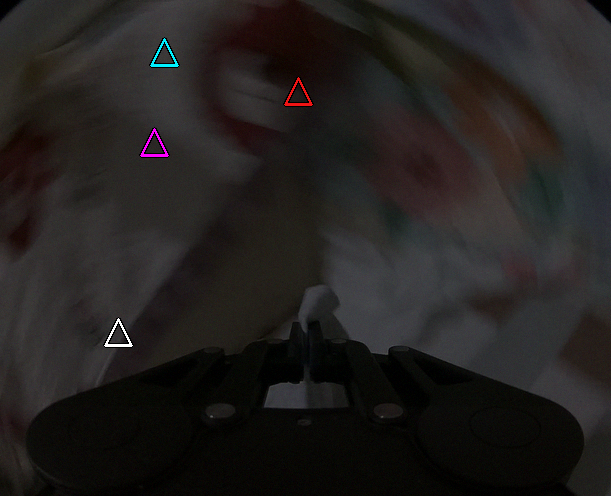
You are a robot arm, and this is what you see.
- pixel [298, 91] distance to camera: 0.297 meters
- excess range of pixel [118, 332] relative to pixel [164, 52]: 0.092 meters
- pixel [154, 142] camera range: 0.301 meters
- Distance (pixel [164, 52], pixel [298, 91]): 0.197 meters
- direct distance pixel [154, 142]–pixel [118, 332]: 0.280 meters
